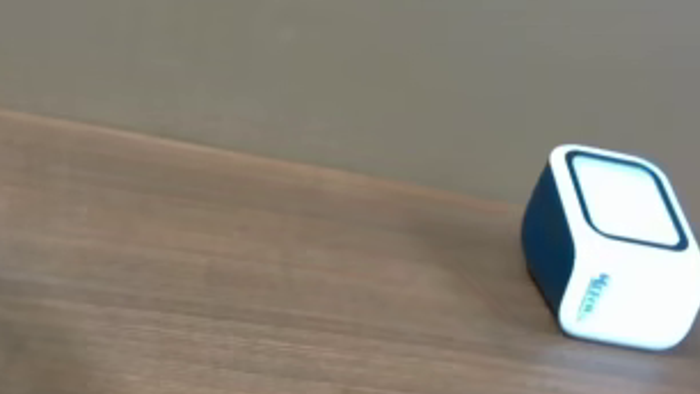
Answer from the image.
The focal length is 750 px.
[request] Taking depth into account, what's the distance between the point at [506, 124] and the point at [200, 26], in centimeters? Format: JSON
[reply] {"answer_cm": 26.5}
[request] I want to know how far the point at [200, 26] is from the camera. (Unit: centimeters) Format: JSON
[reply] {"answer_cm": 57.6}
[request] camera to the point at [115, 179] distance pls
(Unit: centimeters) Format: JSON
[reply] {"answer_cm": 52.3}
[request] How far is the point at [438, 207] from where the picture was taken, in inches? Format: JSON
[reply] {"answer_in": 24.6}
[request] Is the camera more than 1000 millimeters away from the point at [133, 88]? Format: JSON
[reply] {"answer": false}
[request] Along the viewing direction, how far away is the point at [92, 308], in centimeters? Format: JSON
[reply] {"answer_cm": 38.6}
